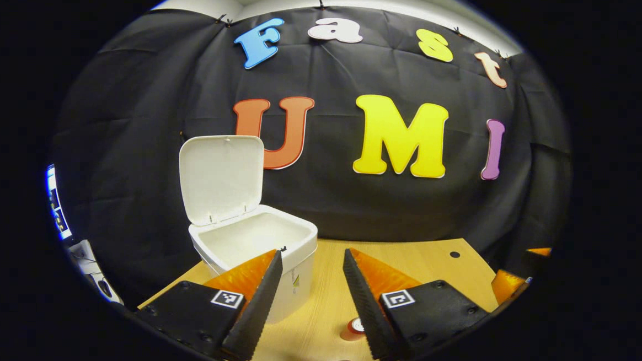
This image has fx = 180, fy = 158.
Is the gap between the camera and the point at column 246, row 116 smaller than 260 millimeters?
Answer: No.
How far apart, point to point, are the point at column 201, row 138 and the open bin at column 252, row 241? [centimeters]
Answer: ~28.1 centimeters.
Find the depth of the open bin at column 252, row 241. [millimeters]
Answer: ~371 millimeters.
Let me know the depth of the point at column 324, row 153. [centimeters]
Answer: ~54.7 centimeters.
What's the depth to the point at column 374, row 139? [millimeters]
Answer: ~514 millimeters.
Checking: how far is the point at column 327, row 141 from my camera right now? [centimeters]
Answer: ~53.7 centimeters.
